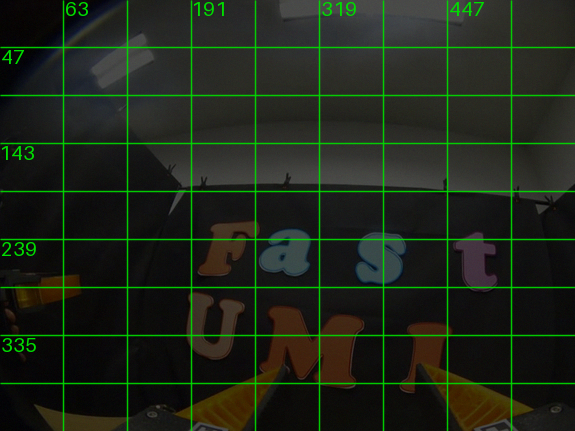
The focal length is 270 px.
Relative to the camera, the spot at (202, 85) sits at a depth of 8 feet.
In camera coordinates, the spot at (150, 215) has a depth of 4 feet.
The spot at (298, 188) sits 4 feet from the camera.
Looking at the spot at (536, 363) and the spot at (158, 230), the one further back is the spot at (158, 230).
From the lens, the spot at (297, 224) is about 4 feet away.
